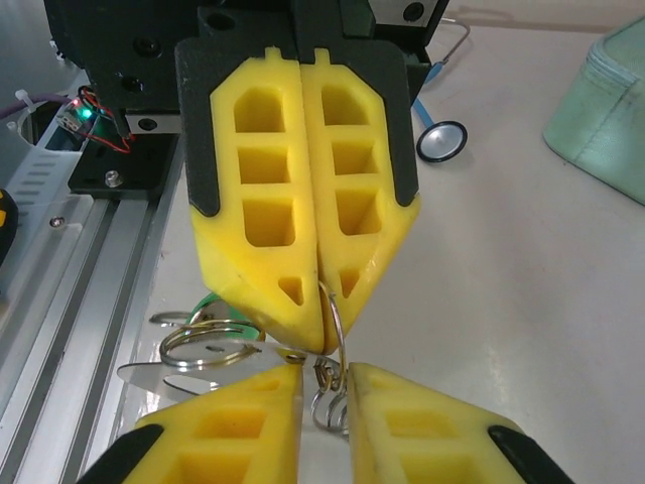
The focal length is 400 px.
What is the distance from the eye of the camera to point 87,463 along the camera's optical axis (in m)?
0.195

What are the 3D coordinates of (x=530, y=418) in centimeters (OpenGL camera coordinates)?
(12.0, -10.1, -22.4)

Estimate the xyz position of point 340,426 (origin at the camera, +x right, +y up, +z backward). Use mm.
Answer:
(11, -99, -213)

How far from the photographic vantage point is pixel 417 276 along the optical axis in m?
0.280

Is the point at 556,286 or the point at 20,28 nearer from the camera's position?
the point at 556,286

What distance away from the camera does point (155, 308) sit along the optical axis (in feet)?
0.821

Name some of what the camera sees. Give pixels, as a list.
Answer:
- keys [151, 375]
- keyring [329, 391]

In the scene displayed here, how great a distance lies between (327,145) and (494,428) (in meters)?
0.062

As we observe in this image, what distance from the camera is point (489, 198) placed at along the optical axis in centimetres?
33.6

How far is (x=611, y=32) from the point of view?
13.72 inches

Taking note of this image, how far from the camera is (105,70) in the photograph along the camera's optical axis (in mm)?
100

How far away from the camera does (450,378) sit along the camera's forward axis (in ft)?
0.772

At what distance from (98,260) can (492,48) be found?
1.721 feet

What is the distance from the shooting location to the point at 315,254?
3.22 inches

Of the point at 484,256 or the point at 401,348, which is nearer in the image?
the point at 401,348

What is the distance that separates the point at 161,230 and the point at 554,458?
0.285 metres

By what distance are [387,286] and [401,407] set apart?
8.06 inches

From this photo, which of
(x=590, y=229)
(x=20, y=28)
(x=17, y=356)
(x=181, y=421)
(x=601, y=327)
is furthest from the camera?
(x=20, y=28)
